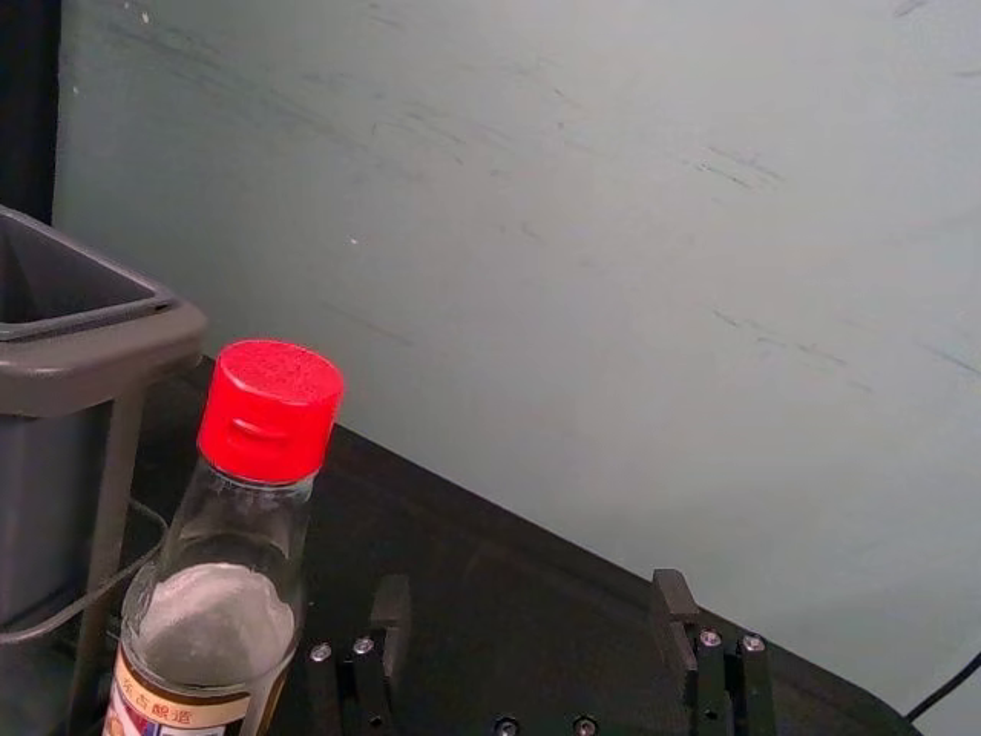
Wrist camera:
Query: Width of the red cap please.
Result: 0.027 m
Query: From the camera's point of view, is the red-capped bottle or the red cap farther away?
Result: the red-capped bottle
